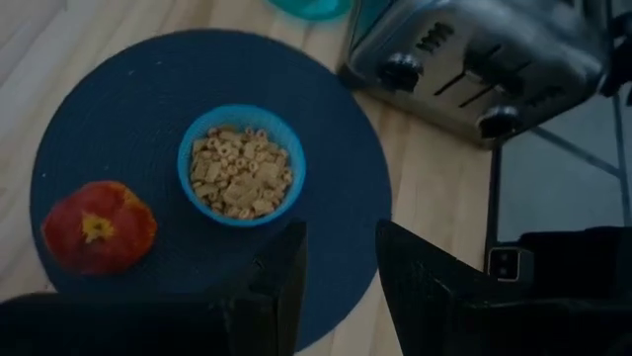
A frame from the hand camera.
left or right of the gripper, the light-blue bowl at pixel 242,162?
Left.

The red apple at pixel 99,226: left or right of the hand?
Left.

